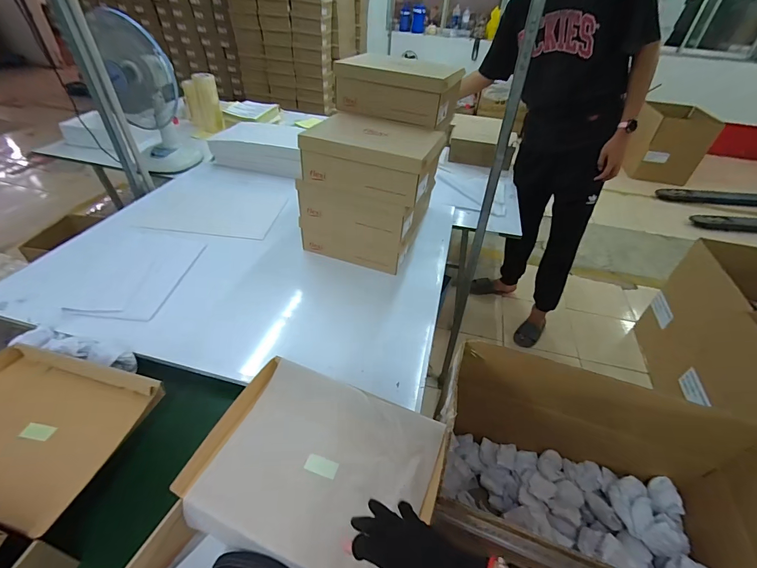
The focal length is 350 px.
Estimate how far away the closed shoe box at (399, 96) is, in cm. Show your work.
Edges: (334, 74), (457, 97)
True span ≈ 40.1 cm
Span in pixels = √((457 − 334)² + (97 − 74)²) = 125 px
Distance = focal length × true span ÷ span in pixels = 350 × 40.1 ÷ 125 = 112.3 cm
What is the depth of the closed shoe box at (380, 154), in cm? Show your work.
Edges: (298, 143), (436, 169)
True span ≈ 41.3 cm
Span in pixels = √((436 − 298)² + (169 − 143)²) = 140 px
Distance = focal length × true span ÷ span in pixels = 350 × 41.3 ÷ 140 = 103.2 cm
